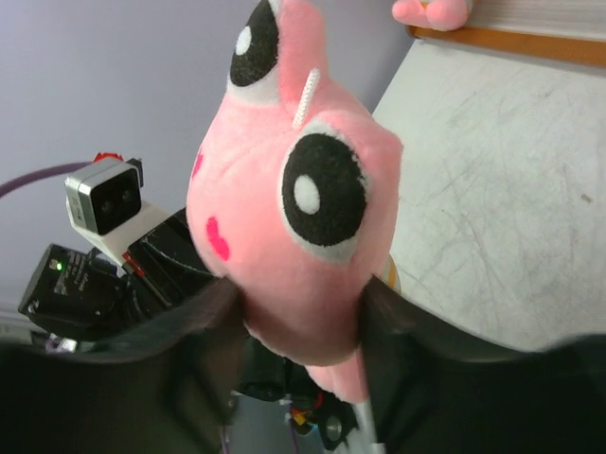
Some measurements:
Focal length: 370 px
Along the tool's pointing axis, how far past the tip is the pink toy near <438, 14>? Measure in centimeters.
around 38.9 centimeters
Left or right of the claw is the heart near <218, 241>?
left
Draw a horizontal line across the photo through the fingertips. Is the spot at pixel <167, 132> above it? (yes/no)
yes
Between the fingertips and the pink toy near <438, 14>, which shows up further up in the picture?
the pink toy near <438, 14>
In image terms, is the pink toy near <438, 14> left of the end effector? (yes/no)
no
